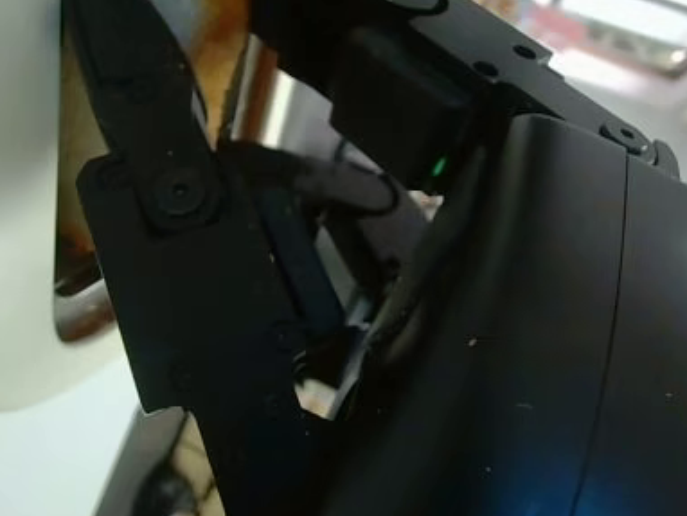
Q: Can you tell how far pixel (243, 473) is from the camera, in mm?
A: around 70 mm
Q: How much extra depth does pixel (15, 509) have over pixel (579, 423), in mm?
A: around 381 mm
Q: Depth to pixel (130, 218), please. Use mm.
A: around 78 mm
Q: please estimate depth for pixel (268, 453)
Use mm.
A: around 70 mm
Q: From this vantage point, how far off is pixel (213, 265), in mm?
A: around 77 mm
Q: Checking: how far is pixel (207, 311) from my camera right now, in mm?
A: around 75 mm
